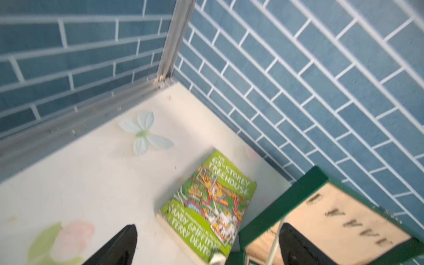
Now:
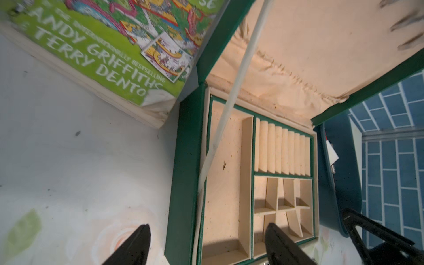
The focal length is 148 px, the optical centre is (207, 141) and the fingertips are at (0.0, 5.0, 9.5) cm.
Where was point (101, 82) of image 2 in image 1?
[191, 247]
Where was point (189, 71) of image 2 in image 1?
[234, 238]
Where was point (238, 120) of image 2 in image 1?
out of view
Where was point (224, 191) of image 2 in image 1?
out of view
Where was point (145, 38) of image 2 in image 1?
[212, 217]
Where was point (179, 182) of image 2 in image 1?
out of view
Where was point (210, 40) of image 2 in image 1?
[248, 226]
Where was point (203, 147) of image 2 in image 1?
out of view
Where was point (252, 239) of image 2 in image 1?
out of view
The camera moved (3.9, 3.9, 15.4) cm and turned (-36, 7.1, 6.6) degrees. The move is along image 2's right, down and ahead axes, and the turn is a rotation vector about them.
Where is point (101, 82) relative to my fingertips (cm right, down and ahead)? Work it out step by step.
In image 1: (191, 247)
Lens distortion: small
Without the rotation = (191, 247) rotated by (36, -7.1, -6.6) degrees = (182, 143)
Disparity in x = 182 − 101 = 81 px
Pixels from centre = 182 − 207 = -25 px
Depth = (focal length × move right − pixels from centre × move ahead) ÷ disparity = (148 × 3.9 − (-25) × 15.4) ÷ 81 = (577.2 − (-385)) ÷ 81 = 962.2 ÷ 81 = 11.9 cm
Right of the camera ≈ -8.4 cm
Down from the camera ≈ -4.5 cm
Offset = (right, down, depth) − fingertips = (-8.4, -4.5, 11.9) − (0.0, 5.0, 9.5) = (-8.4, -9.5, 2.4) cm
Is that point where the fingertips would close? no
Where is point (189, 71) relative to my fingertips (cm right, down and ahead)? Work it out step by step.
In image 1: (234, 238)
Lens distortion: small, but non-square pixels can throw off triangulation
Depth ≈ 15.8 cm
Right of the camera ≈ -1.9 cm
Down from the camera ≈ -7.0 cm
Offset = (right, down, depth) − fingertips = (-1.9, -7.0, 15.8) − (0.0, 5.0, 9.5) = (-1.9, -12.0, 6.3) cm
Is that point where the fingertips would close? no
